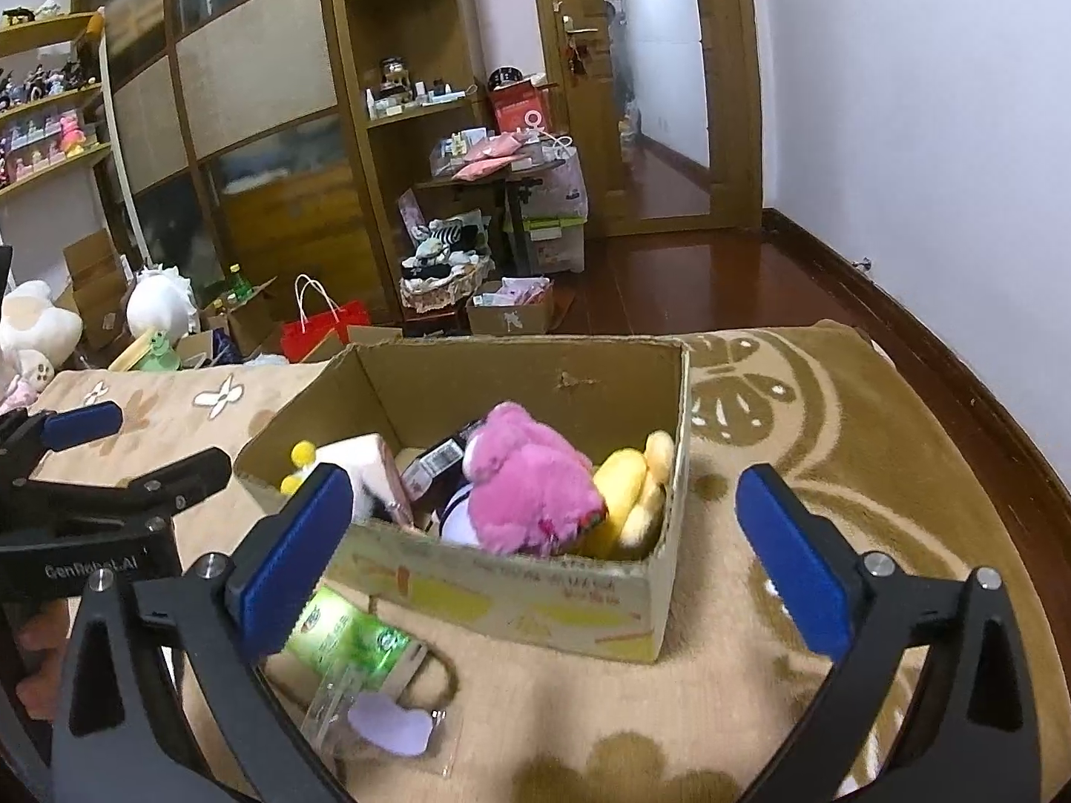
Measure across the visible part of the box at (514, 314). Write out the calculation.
True size ~ 25.5 cm
Opposite edges: (469, 323), (554, 308)
Apparent size = sqrt((554 - 469)**2 + (323 - 308)**2) = 86 px
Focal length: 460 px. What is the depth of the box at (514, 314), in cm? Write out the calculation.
Distance from the camera = focal length * true size / apparent size = 460 * 25.5 / 86 = 136.4 cm
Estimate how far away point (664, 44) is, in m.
1.609
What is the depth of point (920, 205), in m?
0.898
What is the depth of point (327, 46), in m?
1.061
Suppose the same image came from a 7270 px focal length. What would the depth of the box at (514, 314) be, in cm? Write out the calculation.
Distance from the camera = focal length * true size / apparent size = 7270 * 25.5 / 86 = 2155.6 cm
